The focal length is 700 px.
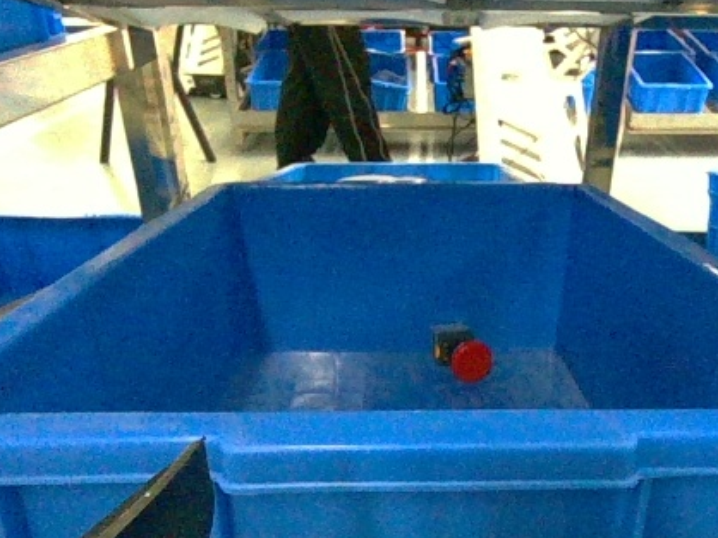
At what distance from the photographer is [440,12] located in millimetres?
774

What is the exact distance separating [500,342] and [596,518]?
0.477m

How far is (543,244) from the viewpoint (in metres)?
0.653

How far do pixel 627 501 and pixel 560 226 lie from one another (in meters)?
0.471

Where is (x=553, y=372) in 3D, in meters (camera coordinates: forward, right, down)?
(0.624, 0.180, 0.096)

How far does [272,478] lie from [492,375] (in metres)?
0.460

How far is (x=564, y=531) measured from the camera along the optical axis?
0.681ft

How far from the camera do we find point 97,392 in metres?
0.350

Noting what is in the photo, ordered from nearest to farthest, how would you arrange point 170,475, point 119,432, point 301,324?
point 170,475, point 119,432, point 301,324

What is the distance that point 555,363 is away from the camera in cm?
63.8

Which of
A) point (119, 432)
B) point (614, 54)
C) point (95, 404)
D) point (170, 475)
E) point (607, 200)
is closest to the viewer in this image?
point (170, 475)

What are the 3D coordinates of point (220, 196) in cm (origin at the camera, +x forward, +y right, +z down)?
(63.1, -11.9, -6.2)

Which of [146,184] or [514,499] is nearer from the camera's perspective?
[514,499]

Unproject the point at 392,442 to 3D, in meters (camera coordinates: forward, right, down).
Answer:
(0.192, 0.009, 0.049)

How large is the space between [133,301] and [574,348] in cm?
38.3

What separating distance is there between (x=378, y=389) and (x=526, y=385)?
5.22 inches

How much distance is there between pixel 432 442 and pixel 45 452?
0.109 meters

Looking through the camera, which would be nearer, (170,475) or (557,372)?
(170,475)

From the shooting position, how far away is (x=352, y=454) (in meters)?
0.191

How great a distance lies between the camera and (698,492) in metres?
0.204

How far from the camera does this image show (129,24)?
96.2 centimetres

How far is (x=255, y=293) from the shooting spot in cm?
68.8
